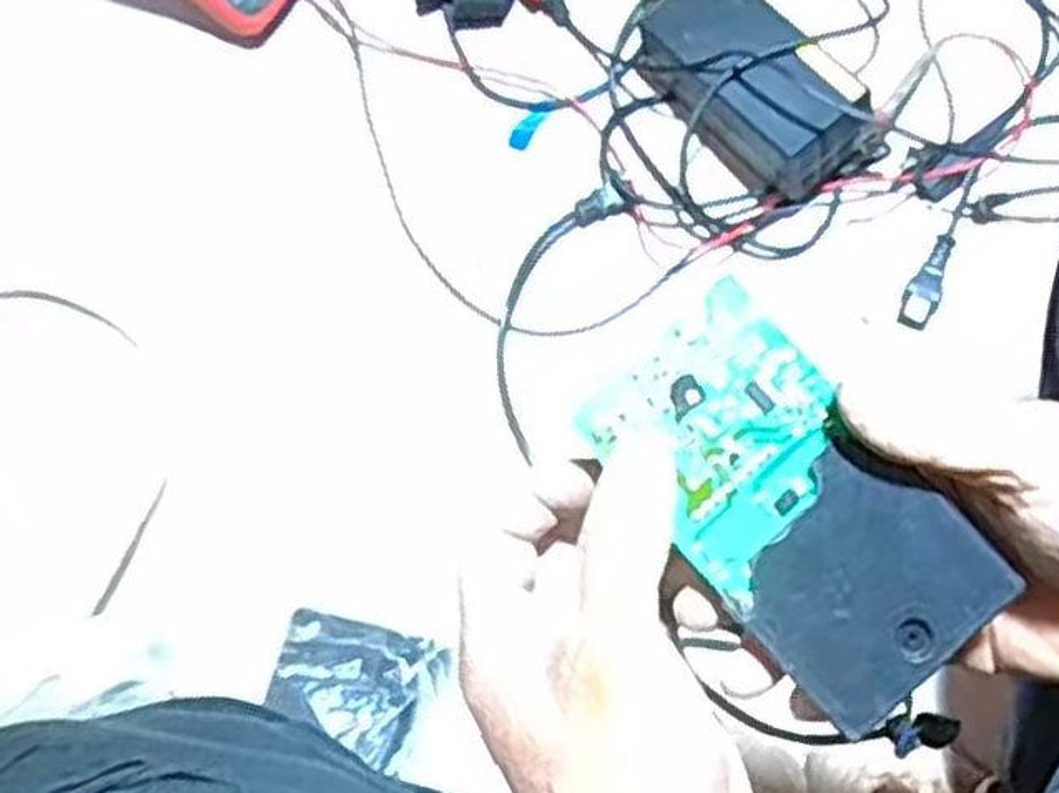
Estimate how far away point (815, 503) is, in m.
0.345
